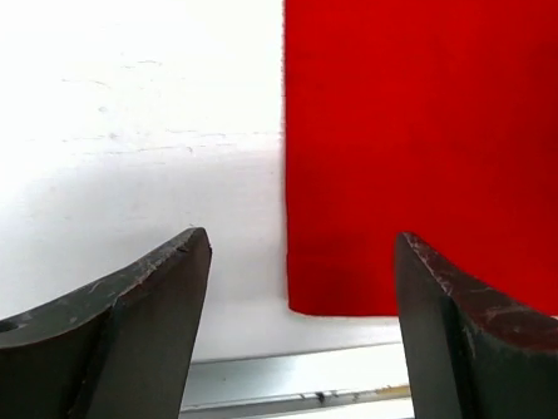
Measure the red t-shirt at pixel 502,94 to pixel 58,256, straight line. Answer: Approximately 18.9 cm.
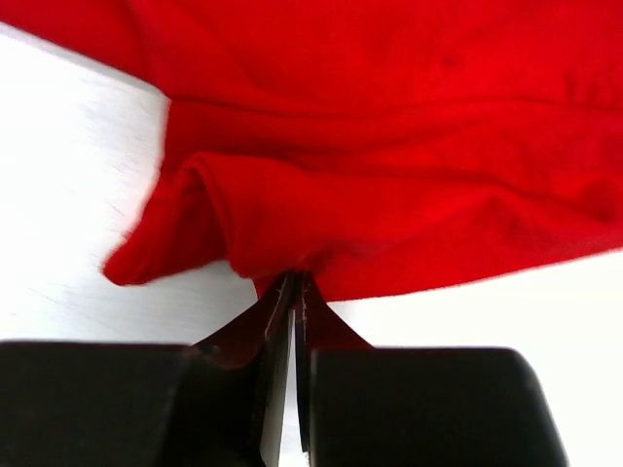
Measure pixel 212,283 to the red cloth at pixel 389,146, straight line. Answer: Approximately 8.5 cm.
